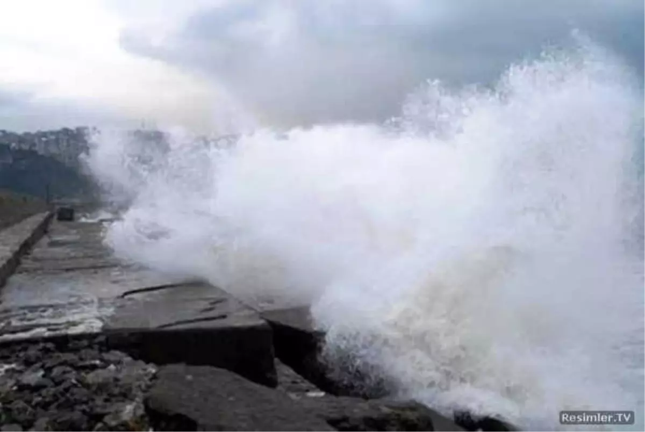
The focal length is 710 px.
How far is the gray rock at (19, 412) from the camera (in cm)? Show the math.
Edge pixels: (0, 413), (34, 413)
Actual size ≈ 12.6 cm
Size in pixels = 34 − 0 = 34 px
Distance = focal length × actual size / size in pixels = 710 × 12.6 / 34 = 263.1 cm
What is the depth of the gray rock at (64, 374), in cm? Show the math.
Edge pixels: (49, 376), (75, 370)
Actual size ≈ 10.7 cm
Size in pixels = √((75 − 49)² + (376 − 370)²) = 27 px
Distance = focal length × actual size / size in pixels = 710 × 10.7 / 27 = 281.4 cm
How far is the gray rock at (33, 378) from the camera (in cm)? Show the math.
Edge pixels: (18, 385), (52, 381)
Actual size ≈ 13.8 cm
Size in pixels = √((52 − 18)² + (385 − 381)²) = 34 px
Distance = focal length × actual size / size in pixels = 710 × 13.8 / 34 = 288.2 cm
